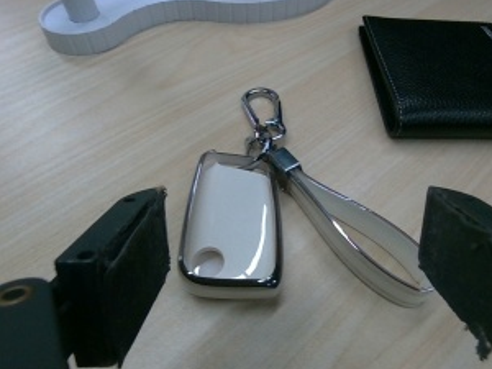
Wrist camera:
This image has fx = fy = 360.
Trimming a strip off just one side edge, which side, right or left, would you crop to cut out the wallet but keep the white key fob?
1. left 2. right
2
Tap the white key fob on its side nearest the wallet. Does it scoot left or right as the camera sees it?
1. right 2. left
2
If this image were displayed normally, would the part of the white stand seen at column 92, row 20 show up on the right or left half?
1. right 2. left
2
Which side edge of the frame is the white stand seen at column 92, row 20 closest to: right or left?
1. right 2. left
2
